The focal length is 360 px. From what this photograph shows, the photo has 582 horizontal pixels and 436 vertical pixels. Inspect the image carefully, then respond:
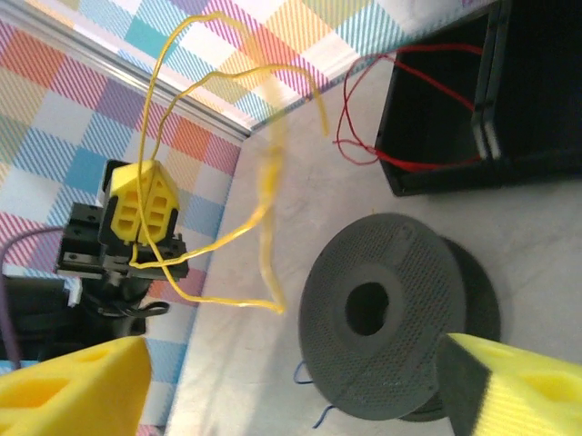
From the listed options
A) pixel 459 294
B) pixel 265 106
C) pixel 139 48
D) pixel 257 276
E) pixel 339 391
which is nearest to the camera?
pixel 459 294

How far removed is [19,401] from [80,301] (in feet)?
0.930

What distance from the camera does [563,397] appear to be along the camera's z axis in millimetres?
68

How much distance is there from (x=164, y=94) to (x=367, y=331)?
73.9 centimetres

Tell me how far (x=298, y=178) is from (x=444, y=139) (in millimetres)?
287

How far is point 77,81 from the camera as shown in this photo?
0.755 m

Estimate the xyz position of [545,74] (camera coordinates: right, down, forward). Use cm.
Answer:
(25.9, -14.5, 35.5)

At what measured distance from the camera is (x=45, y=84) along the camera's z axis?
71.9 centimetres

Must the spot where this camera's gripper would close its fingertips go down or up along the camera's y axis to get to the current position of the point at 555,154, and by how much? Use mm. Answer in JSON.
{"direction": "up", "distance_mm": 87}

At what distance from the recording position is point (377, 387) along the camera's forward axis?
0.311 metres

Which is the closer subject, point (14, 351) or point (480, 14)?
point (14, 351)

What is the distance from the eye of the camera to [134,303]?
0.318 metres

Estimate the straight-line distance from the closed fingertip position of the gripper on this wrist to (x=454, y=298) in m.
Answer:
0.236

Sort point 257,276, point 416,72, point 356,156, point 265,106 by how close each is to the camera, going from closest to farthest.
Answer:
point 416,72, point 356,156, point 257,276, point 265,106

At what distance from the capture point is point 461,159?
1.305 feet

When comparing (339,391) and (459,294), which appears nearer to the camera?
(459,294)

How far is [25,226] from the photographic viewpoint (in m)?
0.674

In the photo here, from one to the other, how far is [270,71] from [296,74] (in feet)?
0.182

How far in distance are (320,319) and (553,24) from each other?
14.78 inches

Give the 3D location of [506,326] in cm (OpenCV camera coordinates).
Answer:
(19.3, 9.4, 31.0)

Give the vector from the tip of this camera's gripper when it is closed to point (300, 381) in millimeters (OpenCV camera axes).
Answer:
(17, 184, 386)

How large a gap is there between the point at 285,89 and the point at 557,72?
51.4 cm

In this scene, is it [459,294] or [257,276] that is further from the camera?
[257,276]

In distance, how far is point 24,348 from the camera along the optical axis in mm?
301

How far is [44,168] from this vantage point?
0.703 m

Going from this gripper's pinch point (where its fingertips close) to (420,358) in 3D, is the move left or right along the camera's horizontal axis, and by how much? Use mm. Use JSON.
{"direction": "right", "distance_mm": 108}

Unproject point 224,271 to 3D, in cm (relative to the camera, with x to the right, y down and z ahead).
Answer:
(-13.4, 11.1, 76.5)
